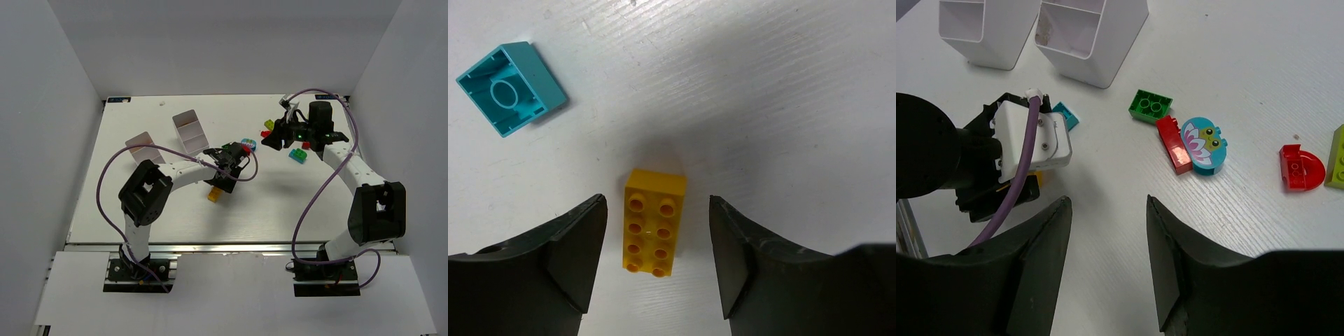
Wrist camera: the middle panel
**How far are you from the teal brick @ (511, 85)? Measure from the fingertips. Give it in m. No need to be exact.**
0.09 m

